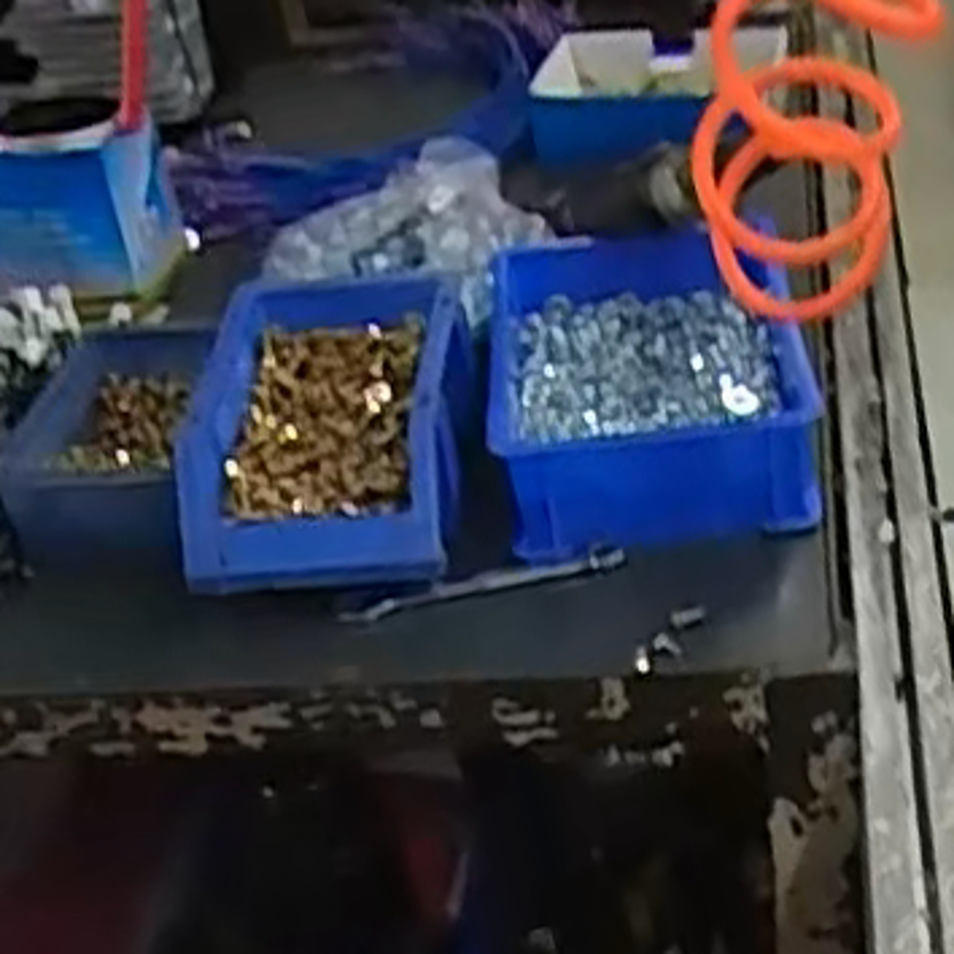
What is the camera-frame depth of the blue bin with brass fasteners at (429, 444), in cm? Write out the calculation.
Edges: (323, 282), (323, 587)
Actual size across the line of sight ≈ 14.3 cm
Size in the image = 587 − 282 = 305 px
Focal length ≈ 1640 px
Depth = focal length × actual size / size in the image = 1640 × 14.3 / 305 = 76.9 cm
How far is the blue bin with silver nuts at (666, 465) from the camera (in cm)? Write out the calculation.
Edges: (485, 404), (823, 404)
Actual size across the line of sight ≈ 16.7 cm
Size in the image = 823 − 485 = 338 px
Depth = focal length × actual size / size in the image = 1640 × 16.7 / 338 = 81.0 cm
